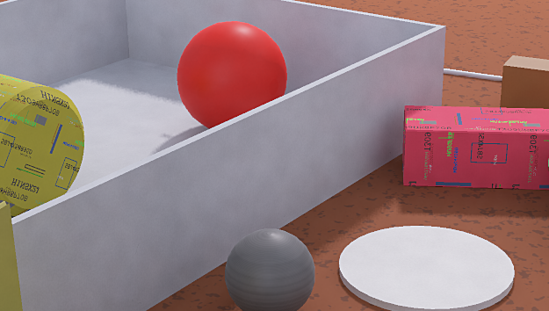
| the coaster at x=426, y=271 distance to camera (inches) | 20.6 |
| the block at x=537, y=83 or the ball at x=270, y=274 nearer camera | ball |
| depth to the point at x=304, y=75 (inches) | 30.4 |
